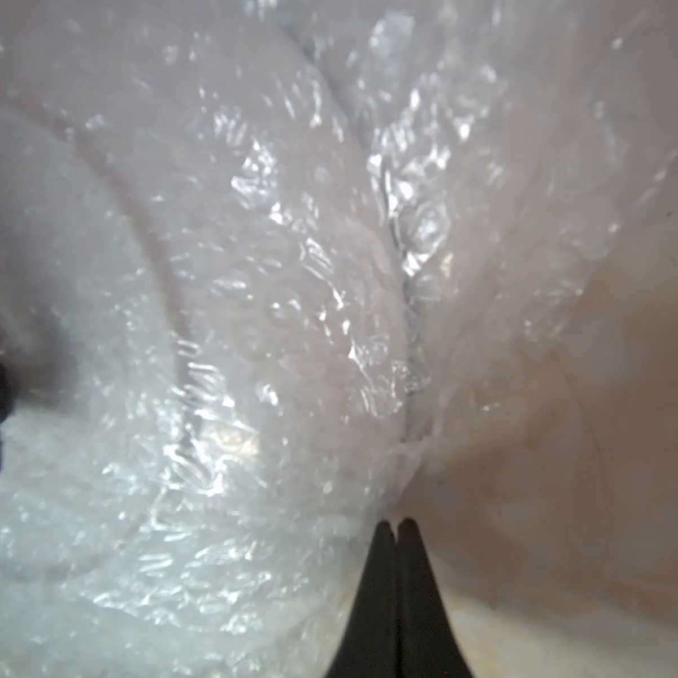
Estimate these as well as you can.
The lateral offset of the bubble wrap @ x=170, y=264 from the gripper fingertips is 48 mm to the left.
